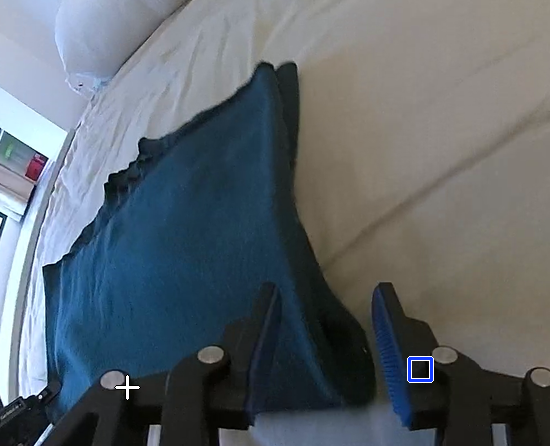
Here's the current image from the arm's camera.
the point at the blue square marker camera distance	7 cm.
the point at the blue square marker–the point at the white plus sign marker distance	7 cm.
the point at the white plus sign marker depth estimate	7 cm.
